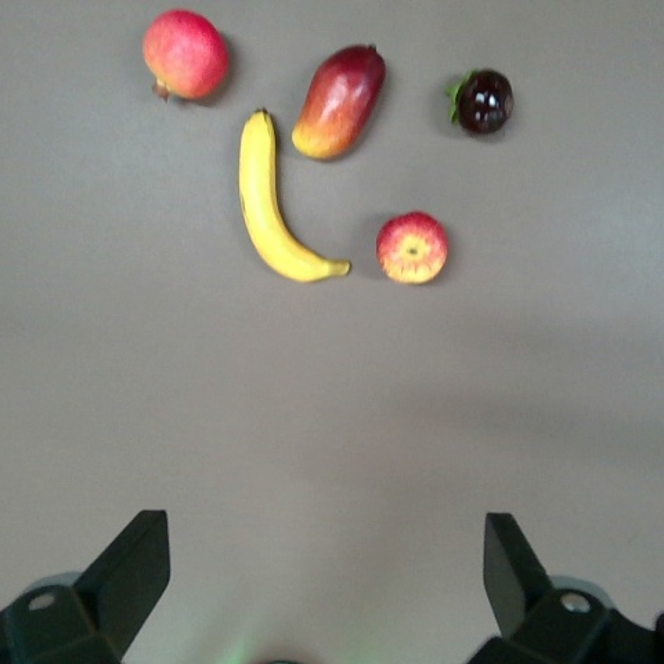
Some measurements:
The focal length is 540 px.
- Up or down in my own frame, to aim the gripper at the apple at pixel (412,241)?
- up
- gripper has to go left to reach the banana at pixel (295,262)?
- yes
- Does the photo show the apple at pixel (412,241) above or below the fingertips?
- above
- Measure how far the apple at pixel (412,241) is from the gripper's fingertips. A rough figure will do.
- approximately 41cm
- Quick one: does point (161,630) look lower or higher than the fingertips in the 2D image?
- lower
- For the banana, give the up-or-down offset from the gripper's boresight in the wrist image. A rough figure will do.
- up by 11cm
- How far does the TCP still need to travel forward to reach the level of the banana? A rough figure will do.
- approximately 42cm
